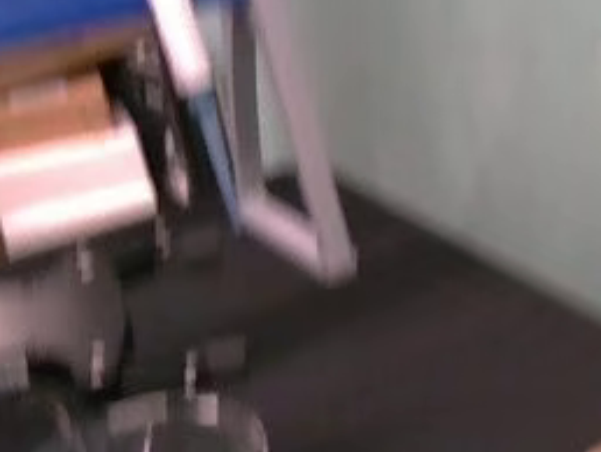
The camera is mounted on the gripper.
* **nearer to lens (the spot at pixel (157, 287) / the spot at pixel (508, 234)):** spot at pixel (157, 287)
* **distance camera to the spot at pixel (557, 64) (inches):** 39
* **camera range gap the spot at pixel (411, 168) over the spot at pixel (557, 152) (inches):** 12
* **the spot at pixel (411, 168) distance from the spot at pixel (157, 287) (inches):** 26
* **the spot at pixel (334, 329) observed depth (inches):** 26
